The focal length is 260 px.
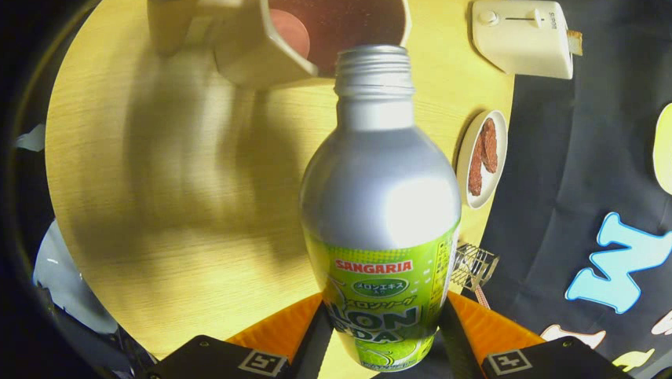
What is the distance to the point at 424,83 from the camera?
315 millimetres

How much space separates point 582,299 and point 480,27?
2.931 ft

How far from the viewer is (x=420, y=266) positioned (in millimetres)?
83

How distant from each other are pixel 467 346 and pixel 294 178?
0.715 feet

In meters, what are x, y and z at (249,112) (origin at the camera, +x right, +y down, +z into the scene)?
(-0.079, -0.076, 0.211)

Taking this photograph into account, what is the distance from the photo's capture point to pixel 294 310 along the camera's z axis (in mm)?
123

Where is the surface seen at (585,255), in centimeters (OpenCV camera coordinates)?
(69.4, 21.9, 44.7)

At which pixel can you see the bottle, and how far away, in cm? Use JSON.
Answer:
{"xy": [380, 207], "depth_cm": 7.6}

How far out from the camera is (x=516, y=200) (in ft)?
2.024

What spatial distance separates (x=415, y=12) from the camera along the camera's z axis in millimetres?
269

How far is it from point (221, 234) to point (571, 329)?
1.023m

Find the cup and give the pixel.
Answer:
(317, 19)

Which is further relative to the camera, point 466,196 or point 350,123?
point 466,196

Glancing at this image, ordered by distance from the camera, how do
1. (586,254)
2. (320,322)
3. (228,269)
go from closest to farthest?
(320,322)
(228,269)
(586,254)

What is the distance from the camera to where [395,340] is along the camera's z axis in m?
0.102

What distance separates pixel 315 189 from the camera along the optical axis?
0.087 metres

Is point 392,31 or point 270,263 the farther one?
point 270,263

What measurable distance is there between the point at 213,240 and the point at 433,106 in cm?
34.0

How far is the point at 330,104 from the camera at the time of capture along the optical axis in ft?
0.831
